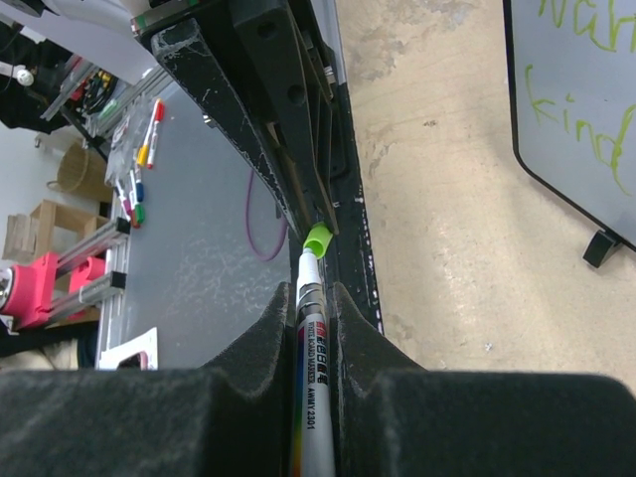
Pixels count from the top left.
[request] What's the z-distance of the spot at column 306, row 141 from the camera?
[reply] Roughly 20.8 centimeters.
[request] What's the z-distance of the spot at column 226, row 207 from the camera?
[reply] Roughly 63.7 centimeters.
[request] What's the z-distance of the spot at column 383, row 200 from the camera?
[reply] Roughly 46.7 centimeters.
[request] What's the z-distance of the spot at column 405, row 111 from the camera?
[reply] Roughly 47.8 centimeters.
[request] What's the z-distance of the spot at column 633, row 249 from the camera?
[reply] Roughly 29.7 centimeters.
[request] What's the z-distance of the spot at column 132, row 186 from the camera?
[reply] Roughly 82.9 centimeters.
